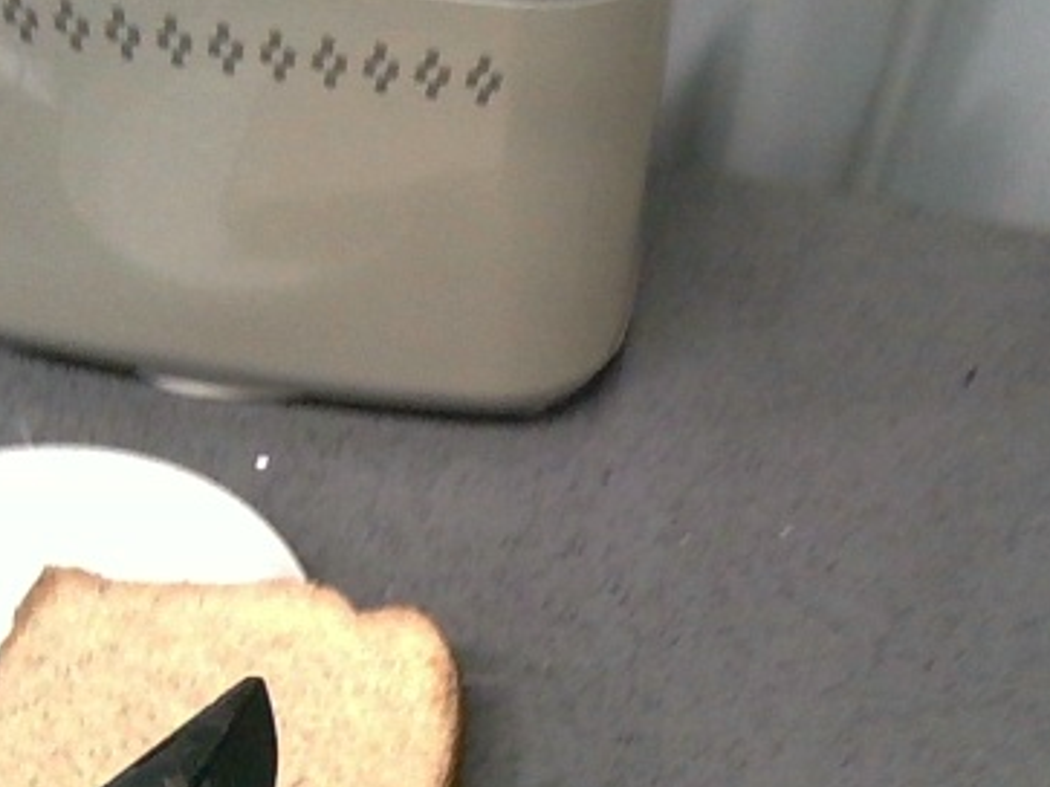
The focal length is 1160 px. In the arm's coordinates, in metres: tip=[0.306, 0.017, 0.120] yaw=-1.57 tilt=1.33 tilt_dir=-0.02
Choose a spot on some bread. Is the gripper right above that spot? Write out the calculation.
Bread: pixel (102, 664)
Where the gripper would land: below the image
Error right in the image ≈ -0.137 m
Error up in the image ≈ 0.129 m
Image right, in the arm's axes = (cos(yaw), sin(yaw)) = (cos(-1.57), sin(-1.57)) = (0.001, -1.000)
Image up, in the arm's axes = (-sin(yaw), cos(yaw)) = (1.000, 0.001)
Move = error right · image right + error up · image up = -0.137 · (0.001, -1.000) + 0.129 · (1.000, 0.001) = (0.129, 0.137) m
Goal = tip + move = (0.306, 0.017) + (0.129, 0.137) = (0.435, 0.154) m
Distance to move = √(0.129² + 0.137²) = 0.188 m
Lined up (within 0.02 m)? 0.188 ≥ 0.02, so no
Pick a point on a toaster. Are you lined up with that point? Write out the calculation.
Toaster: pixel (244, 56)
Where the gripper would land: below the image
Error right in the image ≈ -0.106 m
Error up in the image ≈ 0.229 m
Image right, in the arm's axes = (cos(yaw), sin(yaw)) = (cos(-1.57), sin(-1.57)) = (0.001, -1.000)
Image up, in the arm's axes = (-sin(yaw), cos(yaw)) = (1.000, 0.001)
Move = error right · image right + error up · image up = -0.106 · (0.001, -1.000) + 0.229 · (1.000, 0.001) = (0.229, 0.106) m
Goal = tip + move = (0.306, 0.017) + (0.229, 0.106) = (0.535, 0.123) m
Distance to move = √(0.229² + 0.106²) = 0.252 m
Lined up (within 0.02 m)? 0.252 ≥ 0.02, so no
